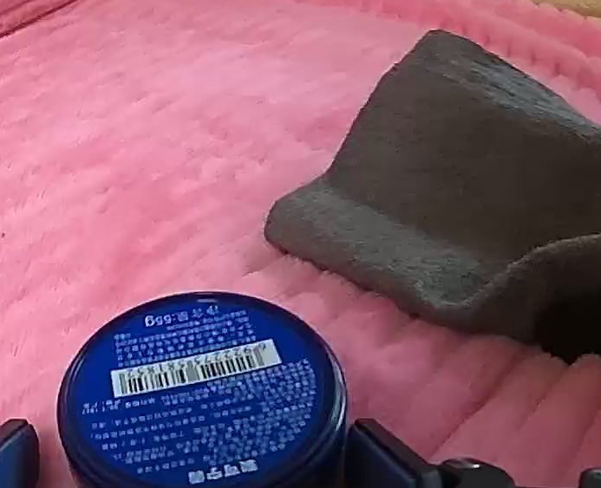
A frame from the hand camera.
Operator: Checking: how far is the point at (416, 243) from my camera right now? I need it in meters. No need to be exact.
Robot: 0.21 m
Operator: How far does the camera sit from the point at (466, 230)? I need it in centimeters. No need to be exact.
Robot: 21 cm
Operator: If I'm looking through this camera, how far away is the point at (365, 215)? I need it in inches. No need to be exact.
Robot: 9 in
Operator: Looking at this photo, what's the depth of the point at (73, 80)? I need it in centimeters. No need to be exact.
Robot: 34 cm
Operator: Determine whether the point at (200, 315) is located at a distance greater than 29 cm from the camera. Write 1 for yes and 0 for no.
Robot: 0
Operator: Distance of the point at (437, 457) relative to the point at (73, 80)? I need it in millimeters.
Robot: 289 mm
